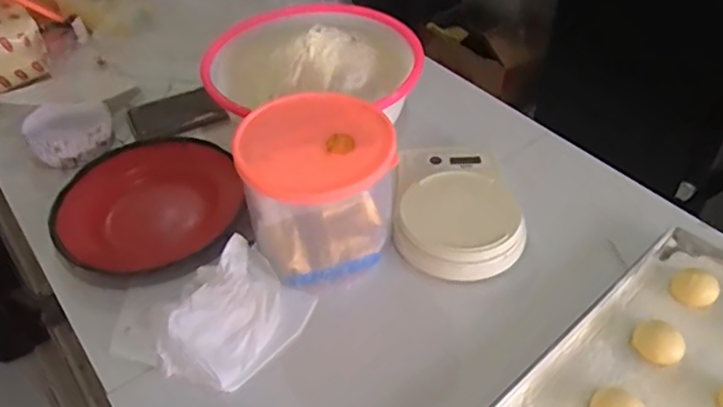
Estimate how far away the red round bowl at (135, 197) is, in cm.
70.2
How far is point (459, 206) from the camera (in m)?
0.654
